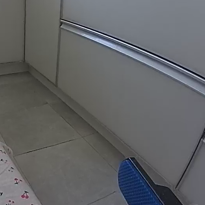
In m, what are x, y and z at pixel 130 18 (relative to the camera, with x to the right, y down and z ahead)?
(0.098, -0.247, 0.711)

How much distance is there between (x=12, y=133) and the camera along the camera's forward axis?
35.99 inches

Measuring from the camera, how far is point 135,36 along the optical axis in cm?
71.2

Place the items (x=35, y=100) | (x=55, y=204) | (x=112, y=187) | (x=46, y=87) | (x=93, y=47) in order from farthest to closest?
(x=46, y=87) > (x=35, y=100) > (x=93, y=47) > (x=112, y=187) > (x=55, y=204)

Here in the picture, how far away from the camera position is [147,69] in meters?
0.709

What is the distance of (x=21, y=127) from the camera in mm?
962

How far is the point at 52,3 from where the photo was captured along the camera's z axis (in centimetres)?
101.8

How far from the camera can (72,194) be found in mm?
711

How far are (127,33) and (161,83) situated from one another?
0.613 ft

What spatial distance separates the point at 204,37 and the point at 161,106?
0.236 metres

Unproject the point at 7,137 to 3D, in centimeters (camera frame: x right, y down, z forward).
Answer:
(-36.5, 13.9, 88.5)

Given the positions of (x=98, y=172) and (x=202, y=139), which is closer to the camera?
(x=202, y=139)

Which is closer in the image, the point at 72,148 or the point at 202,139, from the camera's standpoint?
the point at 202,139

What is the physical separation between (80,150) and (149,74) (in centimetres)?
39.2

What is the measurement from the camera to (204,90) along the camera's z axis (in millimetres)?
573

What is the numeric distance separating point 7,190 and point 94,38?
639 millimetres

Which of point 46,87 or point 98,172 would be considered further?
point 46,87

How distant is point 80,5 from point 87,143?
0.533 meters

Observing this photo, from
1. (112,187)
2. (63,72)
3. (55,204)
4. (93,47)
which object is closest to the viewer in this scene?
(55,204)

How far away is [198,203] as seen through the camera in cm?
62.4

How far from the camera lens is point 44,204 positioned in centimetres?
65.4

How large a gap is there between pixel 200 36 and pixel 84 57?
50.3 cm

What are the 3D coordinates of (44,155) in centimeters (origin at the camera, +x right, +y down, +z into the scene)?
(-20.1, 19.3, 84.0)
